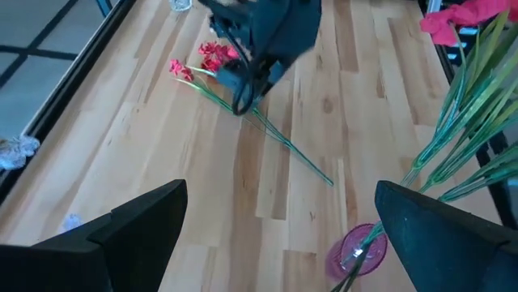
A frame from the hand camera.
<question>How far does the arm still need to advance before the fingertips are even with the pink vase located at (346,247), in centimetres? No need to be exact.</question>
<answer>Looks like 15 cm.</answer>
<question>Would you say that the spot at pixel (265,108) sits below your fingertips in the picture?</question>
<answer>No.</answer>
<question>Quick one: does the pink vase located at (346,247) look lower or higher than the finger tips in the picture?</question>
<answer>In the picture, the pink vase located at (346,247) appears lower than the finger tips.</answer>
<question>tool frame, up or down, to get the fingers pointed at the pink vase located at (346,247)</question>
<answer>Move down.</answer>
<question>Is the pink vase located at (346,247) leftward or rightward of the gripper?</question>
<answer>Right.</answer>
